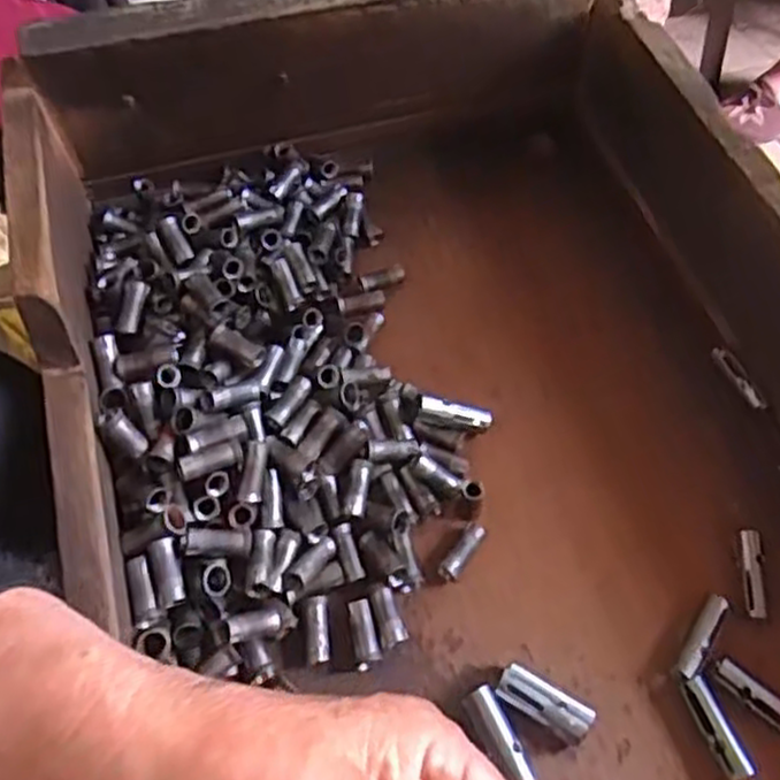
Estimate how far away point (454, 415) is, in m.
0.369
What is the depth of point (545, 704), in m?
0.306
